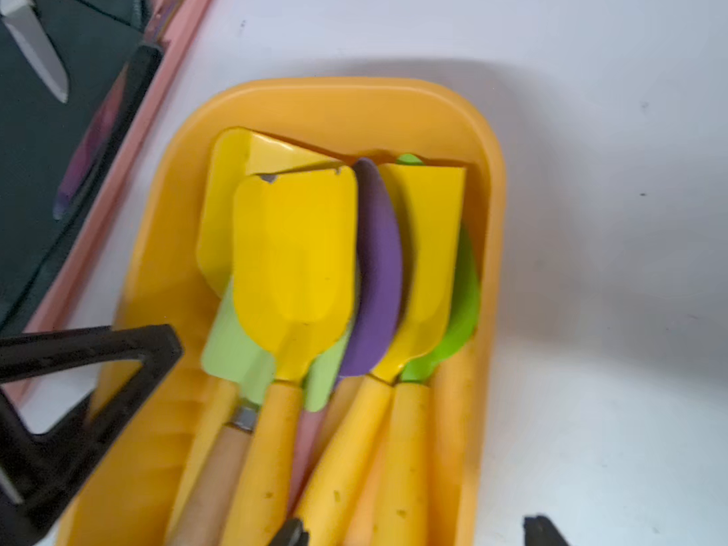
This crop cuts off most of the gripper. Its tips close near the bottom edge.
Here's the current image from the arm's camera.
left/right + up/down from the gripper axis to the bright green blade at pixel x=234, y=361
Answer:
In the gripper's frame, pointing the fingers straight at the bright green blade at pixel x=234, y=361 calls for a shift of 3.4 inches to the left and 1.5 inches down.
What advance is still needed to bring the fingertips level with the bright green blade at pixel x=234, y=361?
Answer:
Depth-wise, along the approach, the bright green blade at pixel x=234, y=361 lies in front of the fingers by 4.5 inches.
